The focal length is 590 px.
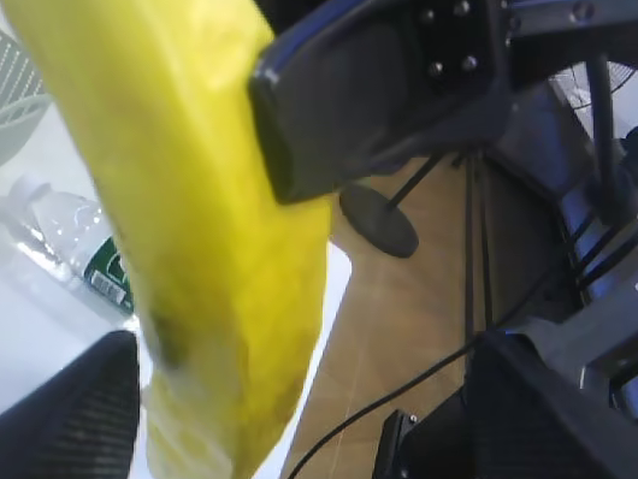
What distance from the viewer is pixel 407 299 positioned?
221.1cm

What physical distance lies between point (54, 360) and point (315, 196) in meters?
0.402

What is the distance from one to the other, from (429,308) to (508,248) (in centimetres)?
84.8

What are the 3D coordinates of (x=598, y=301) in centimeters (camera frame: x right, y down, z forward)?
(21.2, 4.7, 46.4)

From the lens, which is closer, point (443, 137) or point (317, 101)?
point (317, 101)

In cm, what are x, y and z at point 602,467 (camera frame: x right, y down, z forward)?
(3.4, 2.8, 7.5)

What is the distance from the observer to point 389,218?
2.424 m

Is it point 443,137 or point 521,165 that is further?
point 521,165

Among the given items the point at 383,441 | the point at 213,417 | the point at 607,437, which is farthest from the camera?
the point at 383,441

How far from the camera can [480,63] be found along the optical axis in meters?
0.134

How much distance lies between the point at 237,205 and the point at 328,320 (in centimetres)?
59.4

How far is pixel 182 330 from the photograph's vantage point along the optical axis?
0.114 metres

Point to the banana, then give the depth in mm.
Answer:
(187,212), 97 mm

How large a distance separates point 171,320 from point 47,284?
0.423 metres

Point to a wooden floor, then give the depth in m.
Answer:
[390,344], 1.958 m

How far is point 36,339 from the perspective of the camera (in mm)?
447

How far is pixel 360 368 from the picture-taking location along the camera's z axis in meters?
1.786

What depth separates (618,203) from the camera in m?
0.204

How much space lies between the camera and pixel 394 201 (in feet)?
7.851
